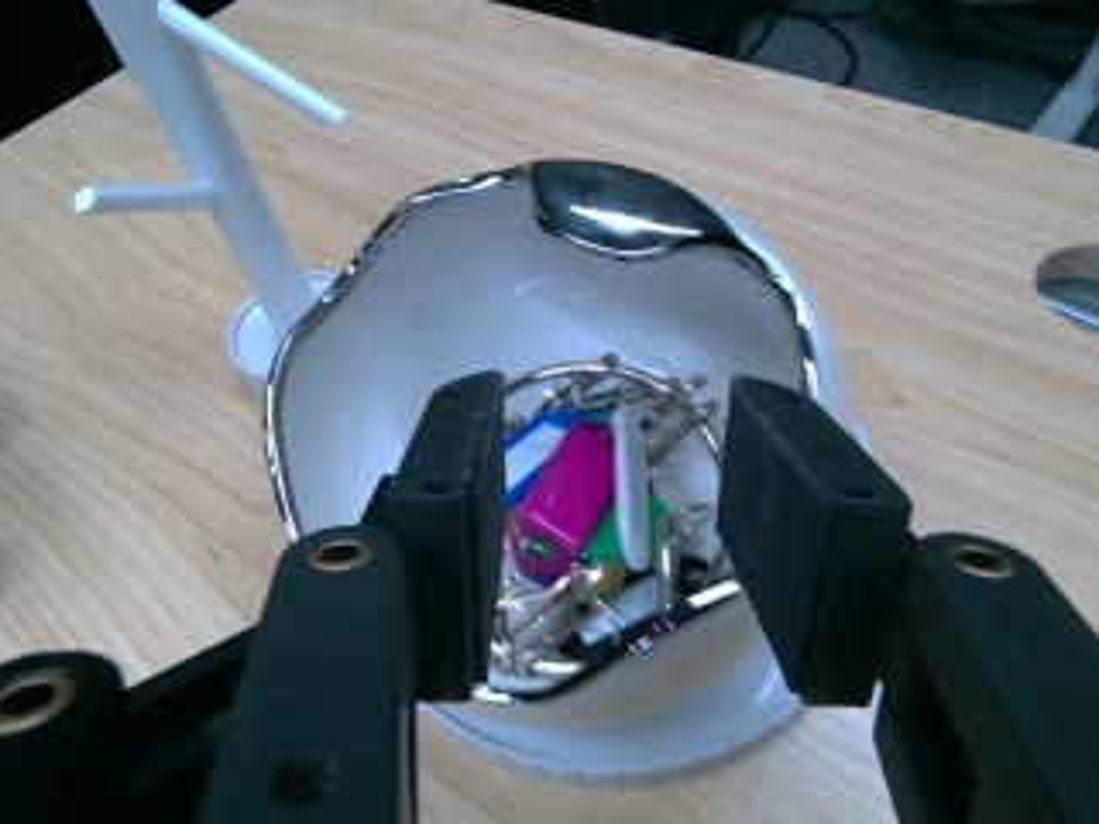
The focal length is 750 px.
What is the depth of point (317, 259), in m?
0.342
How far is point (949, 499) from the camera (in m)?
0.235
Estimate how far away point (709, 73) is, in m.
0.391
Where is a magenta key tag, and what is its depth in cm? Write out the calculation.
Position in the image: (568, 499)
Edge pixels: (525, 569), (606, 441)
Apparent size = √((606 - 525)² + (569 - 441)²) = 151 px
Physical size ≈ 4.1 cm
Distance from the camera = focal length · physical size / apparent size = 750 · 4.1 / 151 = 20.4 cm
